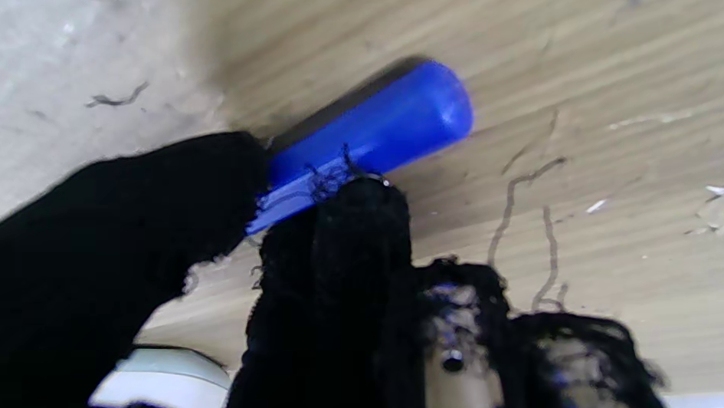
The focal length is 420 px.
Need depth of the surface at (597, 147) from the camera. 9.1cm
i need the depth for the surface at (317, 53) 7.2cm
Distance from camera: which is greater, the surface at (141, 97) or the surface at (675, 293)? the surface at (675, 293)
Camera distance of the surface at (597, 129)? 8.6cm
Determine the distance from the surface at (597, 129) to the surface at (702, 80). 1.8cm
